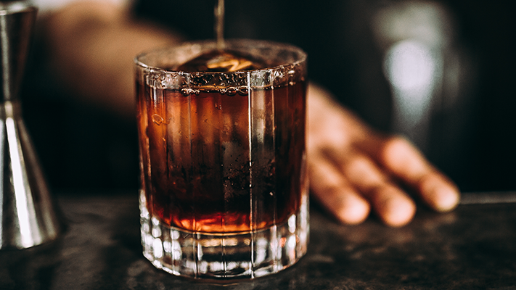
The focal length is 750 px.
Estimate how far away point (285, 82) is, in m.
0.329
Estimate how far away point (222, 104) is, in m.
0.318
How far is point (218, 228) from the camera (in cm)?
33.1
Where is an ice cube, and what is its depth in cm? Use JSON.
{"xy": [221, 62], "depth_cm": 33.0}
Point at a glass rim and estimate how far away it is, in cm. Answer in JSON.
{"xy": [212, 45], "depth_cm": 37.9}
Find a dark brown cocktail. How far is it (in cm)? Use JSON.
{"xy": [223, 159], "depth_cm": 32.4}
